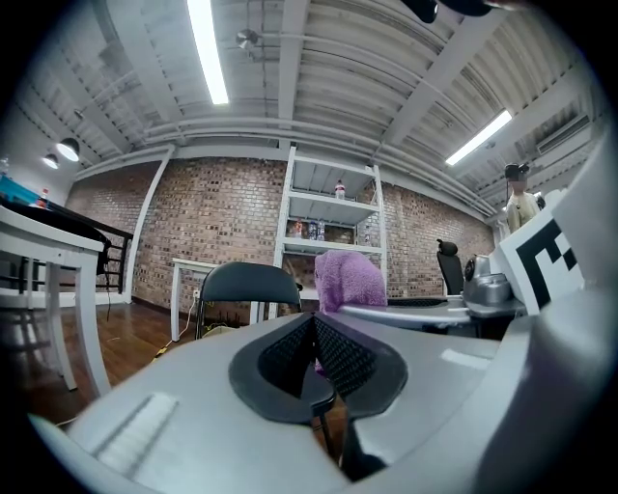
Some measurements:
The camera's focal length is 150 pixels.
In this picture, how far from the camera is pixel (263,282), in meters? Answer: Depth: 0.649 m.
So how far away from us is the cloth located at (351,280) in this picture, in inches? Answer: Depth: 5.3 in.
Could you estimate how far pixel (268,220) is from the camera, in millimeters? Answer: The camera is 1817 mm from pixel (268,220).
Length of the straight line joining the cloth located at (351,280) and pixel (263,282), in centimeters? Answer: ~59.4 cm
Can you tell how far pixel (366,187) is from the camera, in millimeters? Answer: 2208 mm.
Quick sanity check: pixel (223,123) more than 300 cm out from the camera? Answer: no
